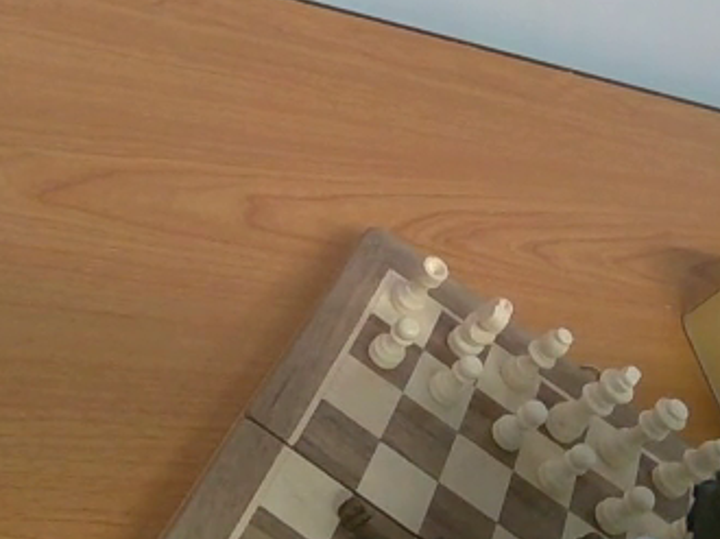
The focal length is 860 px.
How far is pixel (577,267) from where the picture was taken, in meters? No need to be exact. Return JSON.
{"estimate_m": 0.55}
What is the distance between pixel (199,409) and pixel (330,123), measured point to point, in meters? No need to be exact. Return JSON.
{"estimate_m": 0.22}
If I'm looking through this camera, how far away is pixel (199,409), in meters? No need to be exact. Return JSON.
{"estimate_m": 0.37}
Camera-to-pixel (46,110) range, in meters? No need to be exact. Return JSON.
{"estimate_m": 0.43}
